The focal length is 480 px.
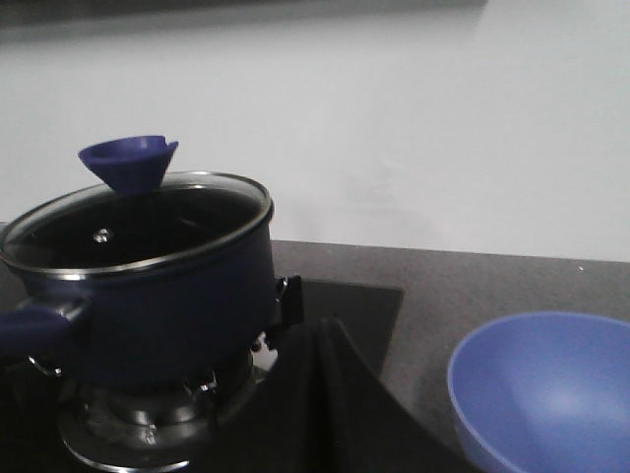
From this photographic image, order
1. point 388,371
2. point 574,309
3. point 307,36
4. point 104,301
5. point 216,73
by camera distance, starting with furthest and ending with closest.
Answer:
point 216,73 → point 307,36 → point 574,309 → point 388,371 → point 104,301

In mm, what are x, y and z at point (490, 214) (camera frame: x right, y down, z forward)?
(196, -14, 551)

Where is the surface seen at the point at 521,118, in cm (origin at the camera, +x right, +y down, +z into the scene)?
(21.0, -11.1, 50.3)

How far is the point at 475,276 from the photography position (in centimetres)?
51.3

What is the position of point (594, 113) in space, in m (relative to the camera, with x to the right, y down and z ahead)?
(0.274, -0.112, 0.485)

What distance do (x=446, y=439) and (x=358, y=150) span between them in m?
0.333

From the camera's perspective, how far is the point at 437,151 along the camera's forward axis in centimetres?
53.8

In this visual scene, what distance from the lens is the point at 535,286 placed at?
0.487m

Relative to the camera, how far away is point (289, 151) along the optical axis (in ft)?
1.914

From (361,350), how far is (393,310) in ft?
0.217

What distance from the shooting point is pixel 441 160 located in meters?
0.541

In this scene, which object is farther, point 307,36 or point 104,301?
point 307,36

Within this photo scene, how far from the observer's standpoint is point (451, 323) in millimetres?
443

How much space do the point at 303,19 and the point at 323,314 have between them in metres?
0.313

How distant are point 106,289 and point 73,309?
21 millimetres

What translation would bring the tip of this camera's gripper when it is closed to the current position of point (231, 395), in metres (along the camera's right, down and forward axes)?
(-0.064, 0.091, 0.235)

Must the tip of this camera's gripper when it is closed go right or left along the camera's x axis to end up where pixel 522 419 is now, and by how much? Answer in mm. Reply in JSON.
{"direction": "right", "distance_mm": 132}

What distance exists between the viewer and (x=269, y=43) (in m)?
0.540

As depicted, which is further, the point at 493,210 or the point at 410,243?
the point at 410,243

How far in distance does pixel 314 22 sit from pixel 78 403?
42.1cm

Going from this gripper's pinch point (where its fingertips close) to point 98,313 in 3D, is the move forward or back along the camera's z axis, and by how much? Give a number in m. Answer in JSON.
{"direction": "forward", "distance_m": 0.144}

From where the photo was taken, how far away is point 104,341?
0.271 m

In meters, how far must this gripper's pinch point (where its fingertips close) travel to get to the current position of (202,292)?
0.173

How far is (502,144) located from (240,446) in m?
0.510

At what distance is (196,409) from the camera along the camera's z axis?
0.332 metres

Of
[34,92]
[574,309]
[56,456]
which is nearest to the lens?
[56,456]

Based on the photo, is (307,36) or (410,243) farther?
(410,243)
